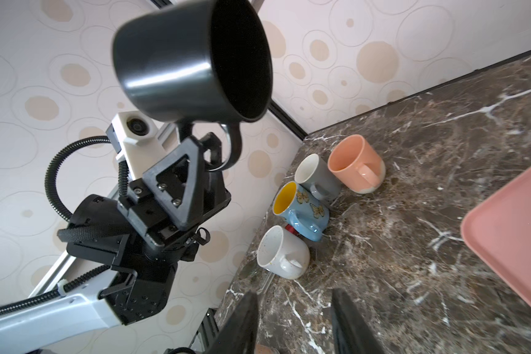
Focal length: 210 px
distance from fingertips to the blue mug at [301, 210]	14 inches
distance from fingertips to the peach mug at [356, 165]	13 inches
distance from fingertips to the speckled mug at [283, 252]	13 inches
